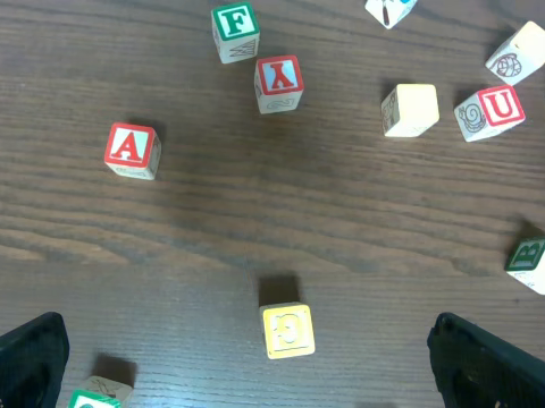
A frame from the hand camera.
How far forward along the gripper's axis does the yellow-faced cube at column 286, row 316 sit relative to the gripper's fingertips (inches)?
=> 4.2
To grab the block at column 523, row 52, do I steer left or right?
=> right
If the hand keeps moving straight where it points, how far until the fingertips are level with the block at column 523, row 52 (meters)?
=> 0.234
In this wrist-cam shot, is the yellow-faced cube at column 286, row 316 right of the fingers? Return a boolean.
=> true
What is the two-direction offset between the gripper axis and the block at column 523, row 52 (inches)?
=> right by 8.5, up by 2.1
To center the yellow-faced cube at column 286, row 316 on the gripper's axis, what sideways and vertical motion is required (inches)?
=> right by 1.0, down by 3.7
